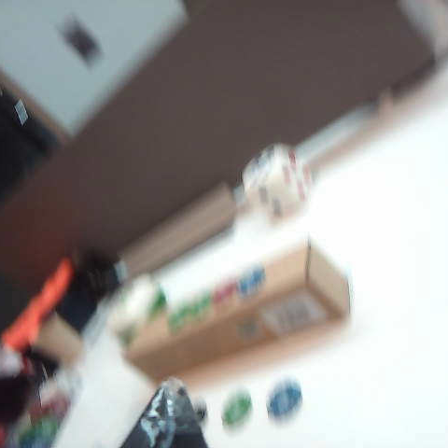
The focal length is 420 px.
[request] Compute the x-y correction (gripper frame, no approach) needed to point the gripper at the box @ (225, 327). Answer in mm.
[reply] Right: 18 millimetres, then down: 253 millimetres.
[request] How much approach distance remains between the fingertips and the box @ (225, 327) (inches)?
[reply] Approximately 10.6 inches.
